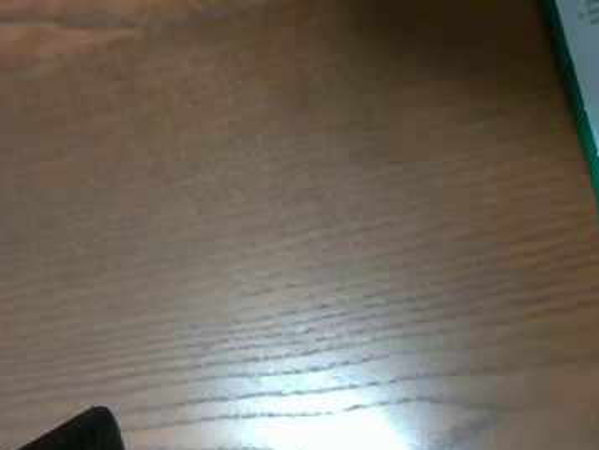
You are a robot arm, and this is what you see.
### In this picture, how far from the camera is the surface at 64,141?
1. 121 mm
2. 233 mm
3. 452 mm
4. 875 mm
2. 233 mm

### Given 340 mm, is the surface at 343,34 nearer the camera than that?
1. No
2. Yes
2. Yes

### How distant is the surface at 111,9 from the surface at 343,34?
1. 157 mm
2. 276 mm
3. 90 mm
3. 90 mm

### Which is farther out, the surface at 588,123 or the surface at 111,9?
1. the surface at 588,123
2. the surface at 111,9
2. the surface at 111,9

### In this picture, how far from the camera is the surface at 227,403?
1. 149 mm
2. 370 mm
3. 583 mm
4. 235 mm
4. 235 mm

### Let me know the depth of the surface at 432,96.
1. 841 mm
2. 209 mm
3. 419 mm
2. 209 mm

